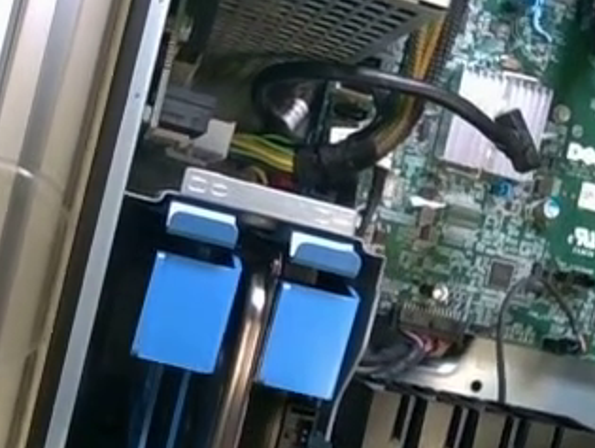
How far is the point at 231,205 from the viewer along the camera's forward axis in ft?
0.592

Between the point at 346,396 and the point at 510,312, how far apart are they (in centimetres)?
11.4

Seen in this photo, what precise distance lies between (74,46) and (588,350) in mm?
279

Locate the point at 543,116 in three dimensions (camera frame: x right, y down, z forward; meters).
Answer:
(0.109, -0.048, 0.339)

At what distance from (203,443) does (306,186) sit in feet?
0.342

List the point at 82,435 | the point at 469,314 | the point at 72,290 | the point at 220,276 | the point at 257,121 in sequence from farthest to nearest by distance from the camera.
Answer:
the point at 469,314
the point at 257,121
the point at 82,435
the point at 220,276
the point at 72,290

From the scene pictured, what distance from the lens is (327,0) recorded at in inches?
7.59

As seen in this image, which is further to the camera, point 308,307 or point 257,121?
point 257,121

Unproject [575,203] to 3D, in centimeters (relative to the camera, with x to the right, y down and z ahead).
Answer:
(13.0, -0.9, 35.8)

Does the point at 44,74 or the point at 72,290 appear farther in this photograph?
the point at 44,74

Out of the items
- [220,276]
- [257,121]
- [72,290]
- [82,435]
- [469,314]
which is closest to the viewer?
[72,290]

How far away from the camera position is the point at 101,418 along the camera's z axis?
8.38 inches

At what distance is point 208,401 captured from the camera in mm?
195

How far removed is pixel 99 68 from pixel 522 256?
21.2 centimetres

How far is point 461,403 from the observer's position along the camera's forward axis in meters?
0.271

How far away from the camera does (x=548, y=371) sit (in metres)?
0.373

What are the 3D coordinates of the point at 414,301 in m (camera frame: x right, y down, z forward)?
(0.053, 0.035, 0.340)

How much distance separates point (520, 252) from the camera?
0.352 meters

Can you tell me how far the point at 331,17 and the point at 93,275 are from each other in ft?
0.322

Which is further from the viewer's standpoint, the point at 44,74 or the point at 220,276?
the point at 44,74

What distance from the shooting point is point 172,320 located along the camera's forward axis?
0.177 m

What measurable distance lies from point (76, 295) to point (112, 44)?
202mm

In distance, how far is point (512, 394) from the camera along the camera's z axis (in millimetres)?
369
